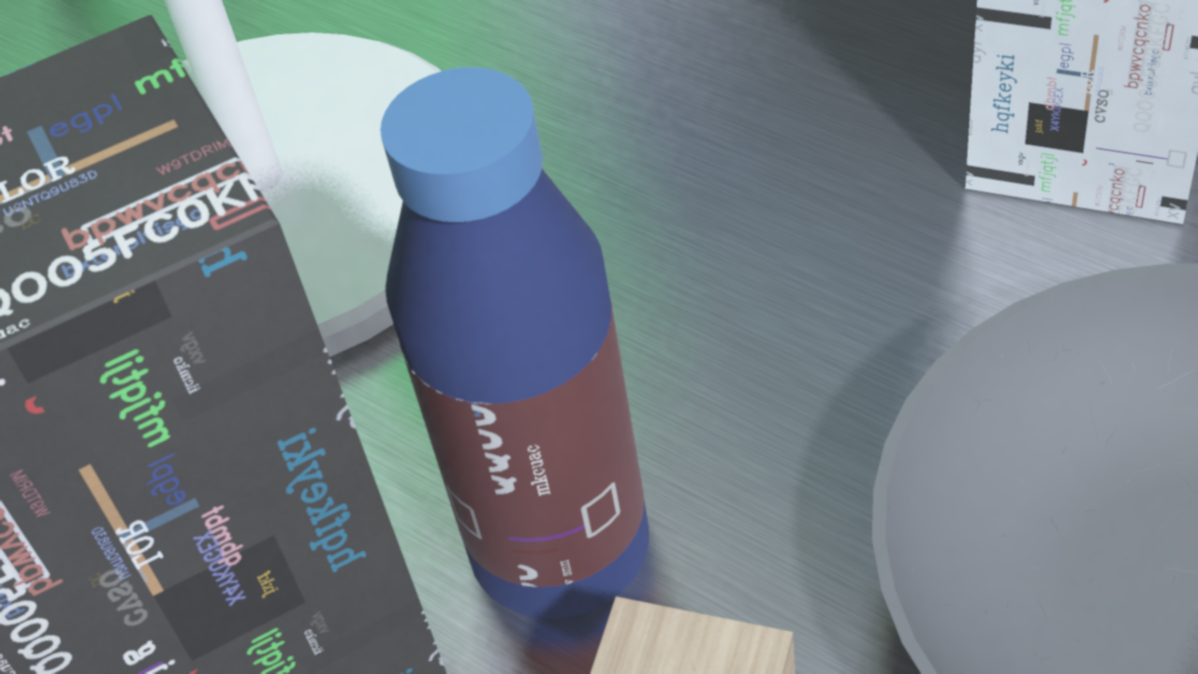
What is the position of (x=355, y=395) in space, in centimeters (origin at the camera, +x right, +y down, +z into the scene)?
(-6.8, 1.6, 48.6)

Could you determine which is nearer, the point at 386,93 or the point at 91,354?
the point at 91,354

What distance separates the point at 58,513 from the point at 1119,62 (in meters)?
0.29

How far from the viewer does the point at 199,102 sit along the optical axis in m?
0.31

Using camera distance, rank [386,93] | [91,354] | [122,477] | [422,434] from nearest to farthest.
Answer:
[91,354] < [122,477] < [422,434] < [386,93]

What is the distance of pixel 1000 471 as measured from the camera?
1.413 feet

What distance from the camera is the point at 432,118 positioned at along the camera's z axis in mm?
336

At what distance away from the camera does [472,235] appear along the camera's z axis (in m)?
0.34

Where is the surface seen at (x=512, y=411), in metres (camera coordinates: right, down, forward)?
(-0.018, 0.016, 0.367)

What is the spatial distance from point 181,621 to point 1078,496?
0.724 ft

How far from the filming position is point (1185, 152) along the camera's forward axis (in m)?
0.47

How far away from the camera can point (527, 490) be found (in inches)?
15.32

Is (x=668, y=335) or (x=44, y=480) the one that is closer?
(x=44, y=480)

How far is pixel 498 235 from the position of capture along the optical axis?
341 millimetres

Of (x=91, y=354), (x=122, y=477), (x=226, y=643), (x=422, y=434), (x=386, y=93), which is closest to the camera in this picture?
(x=91, y=354)

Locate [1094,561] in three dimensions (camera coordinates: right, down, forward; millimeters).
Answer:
(120, 54, 420)

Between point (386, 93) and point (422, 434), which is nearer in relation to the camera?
point (422, 434)

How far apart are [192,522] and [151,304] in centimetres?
5.8

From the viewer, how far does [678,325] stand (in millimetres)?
488

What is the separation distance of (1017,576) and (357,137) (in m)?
0.24

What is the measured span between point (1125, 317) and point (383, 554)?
7.88 inches

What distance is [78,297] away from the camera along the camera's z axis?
286 mm

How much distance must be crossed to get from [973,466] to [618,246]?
13.3cm
